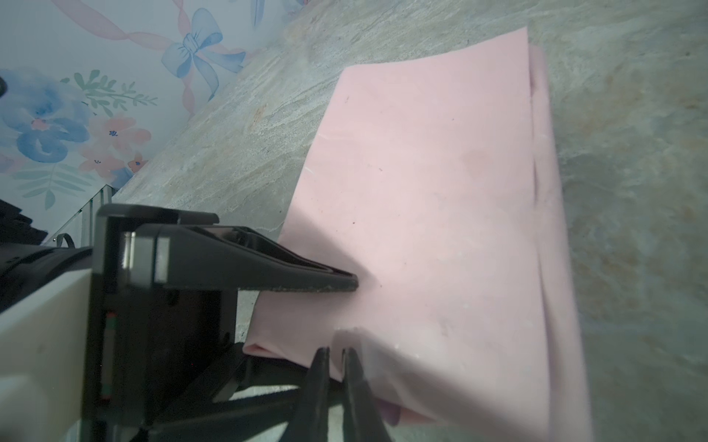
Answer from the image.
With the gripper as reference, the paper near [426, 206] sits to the right.
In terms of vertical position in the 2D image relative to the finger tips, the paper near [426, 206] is further up.
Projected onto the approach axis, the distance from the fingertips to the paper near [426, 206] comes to 2.0 in.
